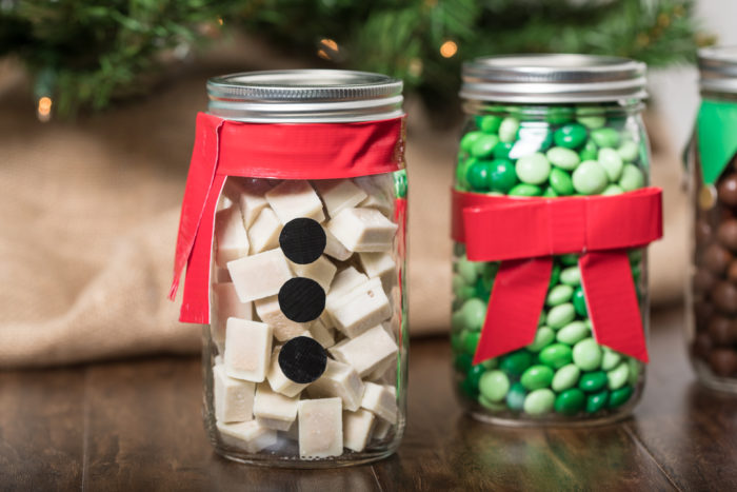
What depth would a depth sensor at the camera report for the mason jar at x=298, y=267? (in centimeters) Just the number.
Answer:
68
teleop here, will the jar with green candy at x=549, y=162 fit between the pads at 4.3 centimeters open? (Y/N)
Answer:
N
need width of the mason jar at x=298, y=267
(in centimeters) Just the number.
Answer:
10
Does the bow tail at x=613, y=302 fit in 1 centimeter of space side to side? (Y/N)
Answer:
N
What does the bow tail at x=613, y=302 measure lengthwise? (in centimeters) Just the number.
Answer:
5
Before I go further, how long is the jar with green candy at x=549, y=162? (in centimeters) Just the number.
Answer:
18
